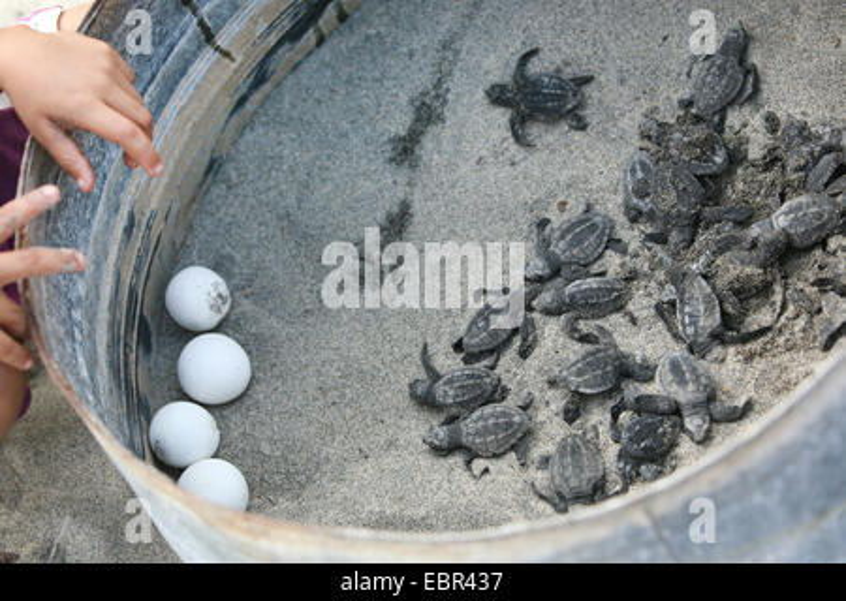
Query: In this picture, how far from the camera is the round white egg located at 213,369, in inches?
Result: Approx. 29.9 inches
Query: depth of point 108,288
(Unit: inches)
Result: Approx. 28.7 inches
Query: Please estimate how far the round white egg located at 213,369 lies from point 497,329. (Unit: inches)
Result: Approx. 6.0 inches
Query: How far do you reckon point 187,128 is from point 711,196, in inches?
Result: Approx. 11.7 inches
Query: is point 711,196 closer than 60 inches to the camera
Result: Yes
